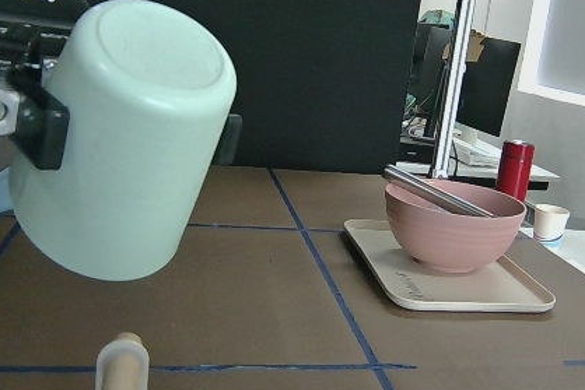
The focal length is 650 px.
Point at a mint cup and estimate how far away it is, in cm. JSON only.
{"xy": [122, 134], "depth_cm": 25.5}
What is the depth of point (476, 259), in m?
0.85
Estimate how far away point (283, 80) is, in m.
1.38
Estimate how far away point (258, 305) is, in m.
0.72
